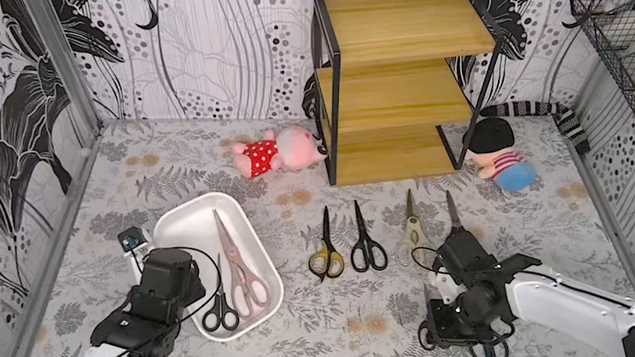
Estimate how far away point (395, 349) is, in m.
0.89
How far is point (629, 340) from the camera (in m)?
0.46
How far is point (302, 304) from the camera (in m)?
0.94
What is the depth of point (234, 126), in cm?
123.7
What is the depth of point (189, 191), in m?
1.11
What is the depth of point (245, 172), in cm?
109.2
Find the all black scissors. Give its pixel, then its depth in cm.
(367, 252), 100.3 cm
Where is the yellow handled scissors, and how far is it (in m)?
(328, 263), 0.980 m
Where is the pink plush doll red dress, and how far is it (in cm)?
(292, 147), 109.6 cm
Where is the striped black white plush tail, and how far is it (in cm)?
(570, 122), 122.8 cm
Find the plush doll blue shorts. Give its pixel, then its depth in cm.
(490, 141), 108.8 cm
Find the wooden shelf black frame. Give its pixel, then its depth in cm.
(401, 77), 109.3 cm
